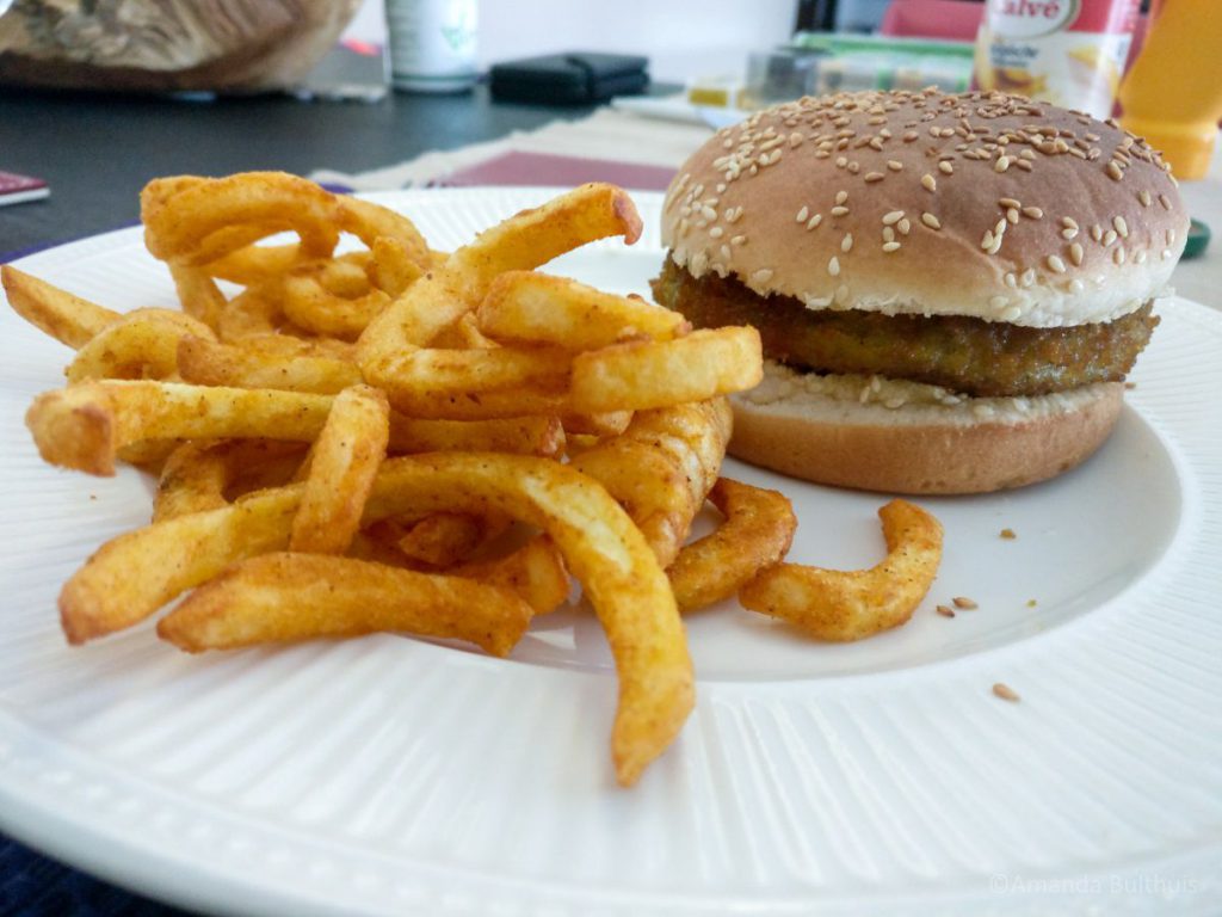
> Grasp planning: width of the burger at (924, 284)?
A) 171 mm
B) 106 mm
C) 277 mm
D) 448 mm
B) 106 mm
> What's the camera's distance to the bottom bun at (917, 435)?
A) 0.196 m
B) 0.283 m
B) 0.283 m
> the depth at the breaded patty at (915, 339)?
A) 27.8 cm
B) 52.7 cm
A) 27.8 cm
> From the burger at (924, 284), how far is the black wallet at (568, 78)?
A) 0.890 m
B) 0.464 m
B) 0.464 m
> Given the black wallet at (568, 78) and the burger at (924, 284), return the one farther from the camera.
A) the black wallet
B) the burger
A) the black wallet
